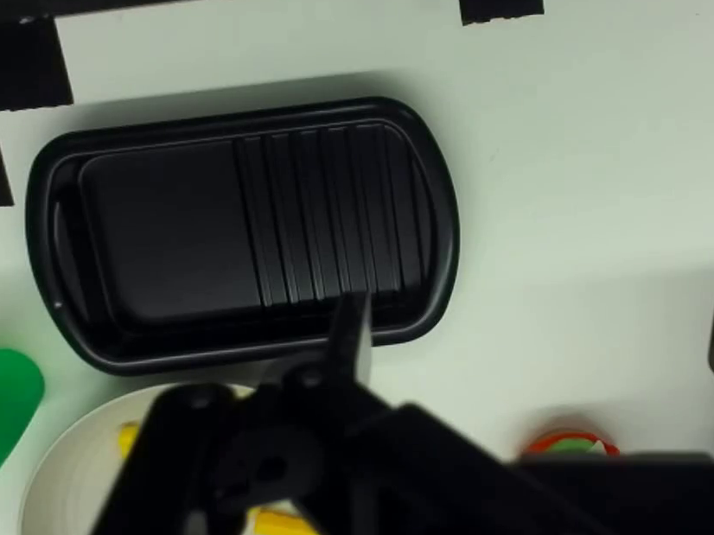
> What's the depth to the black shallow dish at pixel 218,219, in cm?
about 40.6 cm
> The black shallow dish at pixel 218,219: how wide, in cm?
about 15.1 cm
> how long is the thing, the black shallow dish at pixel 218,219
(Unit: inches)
about 10.1 in
